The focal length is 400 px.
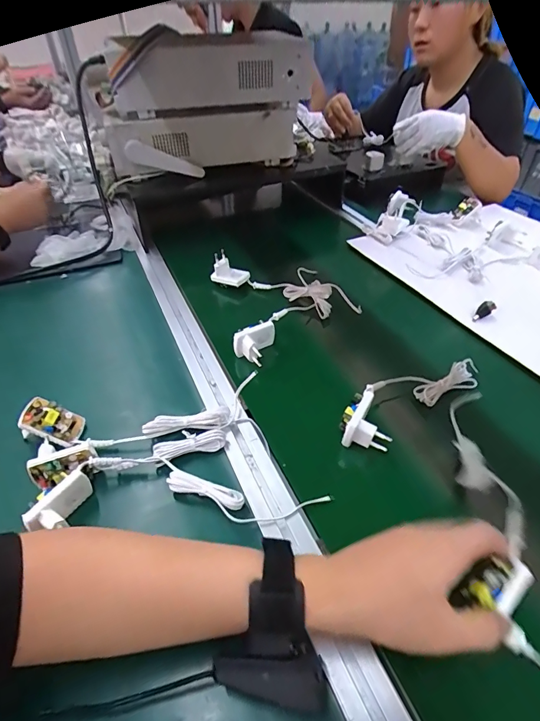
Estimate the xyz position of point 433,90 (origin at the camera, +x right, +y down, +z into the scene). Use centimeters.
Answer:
(45.6, -75.5, 111.8)

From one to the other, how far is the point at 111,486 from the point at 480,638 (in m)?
0.348

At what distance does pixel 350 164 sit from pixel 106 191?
662 millimetres

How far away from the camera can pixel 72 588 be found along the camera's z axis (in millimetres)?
252

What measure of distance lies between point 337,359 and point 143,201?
1.722ft

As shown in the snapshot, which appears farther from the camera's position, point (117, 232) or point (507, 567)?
point (117, 232)

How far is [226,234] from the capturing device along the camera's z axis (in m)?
1.181

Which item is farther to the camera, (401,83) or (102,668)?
(401,83)

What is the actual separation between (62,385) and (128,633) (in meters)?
0.783

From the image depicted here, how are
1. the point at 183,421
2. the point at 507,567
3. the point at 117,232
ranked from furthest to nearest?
the point at 117,232 → the point at 183,421 → the point at 507,567

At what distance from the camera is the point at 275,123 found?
0.816 m

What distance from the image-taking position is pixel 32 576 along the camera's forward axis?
24.7 cm

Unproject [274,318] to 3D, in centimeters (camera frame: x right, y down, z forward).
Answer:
(0.6, -6.0, 56.6)

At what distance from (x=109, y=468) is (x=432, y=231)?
30.27 inches

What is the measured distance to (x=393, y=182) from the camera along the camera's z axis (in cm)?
95.6

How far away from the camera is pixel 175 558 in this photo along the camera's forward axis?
0.271 m

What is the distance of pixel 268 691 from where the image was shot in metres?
0.255

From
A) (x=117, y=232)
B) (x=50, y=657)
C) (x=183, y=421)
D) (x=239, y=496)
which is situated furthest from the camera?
(x=117, y=232)

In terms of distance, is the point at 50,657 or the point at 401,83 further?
the point at 401,83

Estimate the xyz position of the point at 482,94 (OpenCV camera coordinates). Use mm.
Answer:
(546, -682, 1026)

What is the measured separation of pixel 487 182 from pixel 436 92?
36.9 cm

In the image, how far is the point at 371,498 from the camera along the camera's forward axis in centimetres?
44.6

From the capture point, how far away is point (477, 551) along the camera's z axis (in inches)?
11.21
